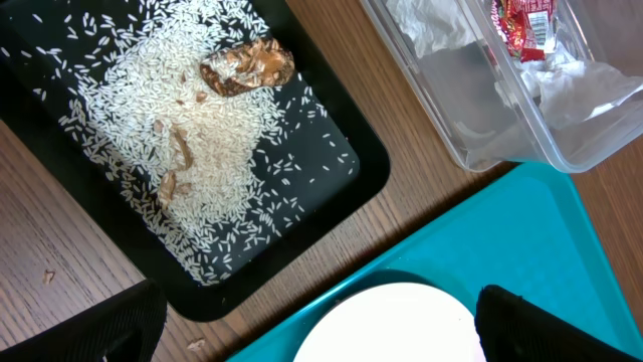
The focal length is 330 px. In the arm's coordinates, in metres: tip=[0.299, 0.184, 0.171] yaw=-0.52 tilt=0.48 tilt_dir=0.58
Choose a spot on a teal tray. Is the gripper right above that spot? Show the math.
Teal tray: at (514, 240)
Going straight down, the gripper lands at: (272, 216)
Gap right in the picture ≈ 0.235 m
Gap up in the picture ≈ -0.028 m
Picture right, in the arm's axes = (cos(yaw), sin(yaw)) = (cos(-0.52), sin(-0.52)) = (0.868, -0.497)
Picture up, in the arm's axes = (-sin(yaw), cos(yaw)) = (0.497, 0.868)
Move = gap right * picture right + gap up * picture up = 0.235 * (0.868, -0.497) + (-0.028) * (0.497, 0.868) = (0.190, -0.141) m
New position = tip + move = (0.299, 0.184) + (0.190, -0.141) = (0.489, 0.043) m
Length of the move = sqrt(0.190^2 + (-0.141)^2) = 0.237 m
Lined up (within 0.02 m)? 0.237 >= 0.02, so no
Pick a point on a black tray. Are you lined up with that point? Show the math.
Black tray: at (204, 303)
Going straight down, the gripper lands at: (272, 216)
Gap right in the picture ≈ -0.050 m
Gap up in the picture ≈ -0.061 m
Picture right, in the arm's axes = (cos(yaw), sin(yaw)) = (cos(-0.52), sin(-0.52)) = (0.868, -0.497)
Picture up, in the arm's axes = (-sin(yaw), cos(yaw)) = (0.497, 0.868)
Move = gap right * picture right + gap up * picture up = -0.050 * (0.868, -0.497) + (-0.061) * (0.497, 0.868) = (-0.074, -0.028) m
New position = tip + move = (0.299, 0.184) + (-0.074, -0.028) = (0.225, 0.156) m
Length of the move = sqrt((-0.074)^2 + (-0.028)^2) = 0.079 m
Lined up (within 0.02 m)? 0.079 >= 0.02, so no
